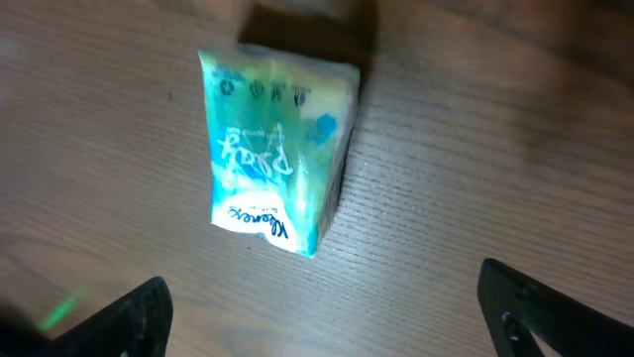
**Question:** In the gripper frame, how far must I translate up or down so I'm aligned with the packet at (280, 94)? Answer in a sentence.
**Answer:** Shift 5.3 cm up.

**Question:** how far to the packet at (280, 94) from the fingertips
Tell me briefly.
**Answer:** Looks like 6.0 cm.

